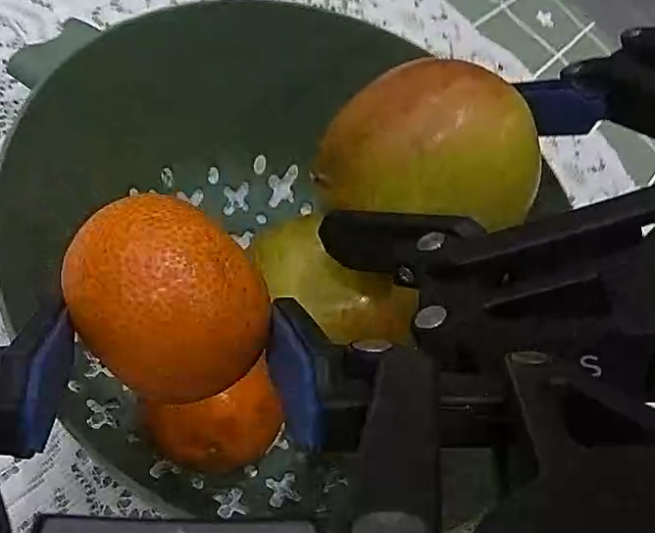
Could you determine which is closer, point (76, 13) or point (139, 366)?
point (139, 366)

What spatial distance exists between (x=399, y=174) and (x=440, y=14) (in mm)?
268

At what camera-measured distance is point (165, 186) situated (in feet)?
0.969

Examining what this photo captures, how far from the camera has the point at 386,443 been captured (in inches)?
3.35

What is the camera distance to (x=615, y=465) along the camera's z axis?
0.075 meters

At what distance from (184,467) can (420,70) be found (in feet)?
0.478

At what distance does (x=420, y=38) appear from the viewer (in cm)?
41.4

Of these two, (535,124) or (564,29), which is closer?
(535,124)

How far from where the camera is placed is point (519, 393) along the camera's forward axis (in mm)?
96

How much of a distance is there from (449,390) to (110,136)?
18.7 centimetres

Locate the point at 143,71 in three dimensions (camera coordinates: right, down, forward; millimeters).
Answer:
(-65, -69, 248)

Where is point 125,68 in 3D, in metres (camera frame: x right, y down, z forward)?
(-0.069, -0.068, 0.239)

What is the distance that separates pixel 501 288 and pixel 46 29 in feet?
0.880

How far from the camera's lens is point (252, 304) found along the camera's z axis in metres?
0.142

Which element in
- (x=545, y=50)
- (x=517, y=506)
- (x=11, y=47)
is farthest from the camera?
(x=545, y=50)

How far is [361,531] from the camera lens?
6.9 centimetres

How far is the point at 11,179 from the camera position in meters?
0.193

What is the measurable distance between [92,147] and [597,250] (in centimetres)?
17.2

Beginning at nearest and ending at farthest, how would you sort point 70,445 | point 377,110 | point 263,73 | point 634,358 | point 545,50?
point 634,358, point 377,110, point 70,445, point 263,73, point 545,50

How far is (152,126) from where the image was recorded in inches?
10.62

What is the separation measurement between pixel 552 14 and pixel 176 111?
1.063ft

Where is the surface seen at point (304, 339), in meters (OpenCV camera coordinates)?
(-0.004, 0.013, 0.130)

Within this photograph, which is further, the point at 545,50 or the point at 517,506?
the point at 545,50
